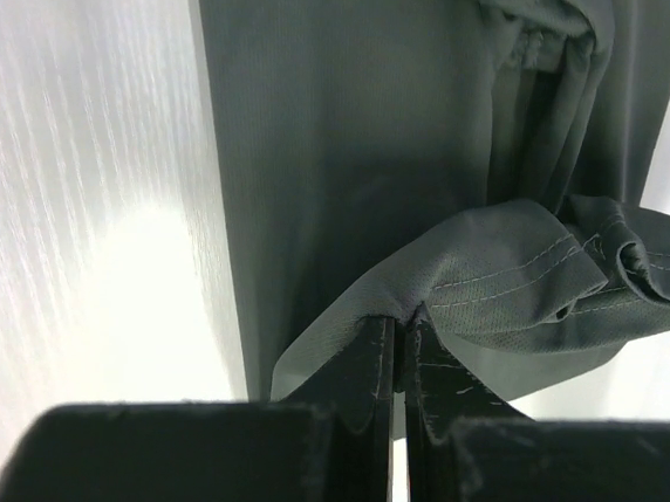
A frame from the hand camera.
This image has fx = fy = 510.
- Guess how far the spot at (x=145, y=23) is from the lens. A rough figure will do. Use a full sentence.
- Along the camera's viewing axis, the spot at (x=145, y=23) is 16 cm out.
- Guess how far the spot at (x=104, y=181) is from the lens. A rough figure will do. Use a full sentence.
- Along the camera's viewing axis, the spot at (x=104, y=181) is 17 cm out.
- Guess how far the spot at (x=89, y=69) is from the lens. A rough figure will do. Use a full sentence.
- Along the camera's viewing axis, the spot at (x=89, y=69) is 16 cm out.
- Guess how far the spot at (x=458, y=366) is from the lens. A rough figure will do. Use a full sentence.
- Along the camera's viewing axis, the spot at (x=458, y=366) is 9 cm out.
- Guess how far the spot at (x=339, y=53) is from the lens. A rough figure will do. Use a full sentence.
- Along the camera's viewing axis, the spot at (x=339, y=53) is 18 cm out.
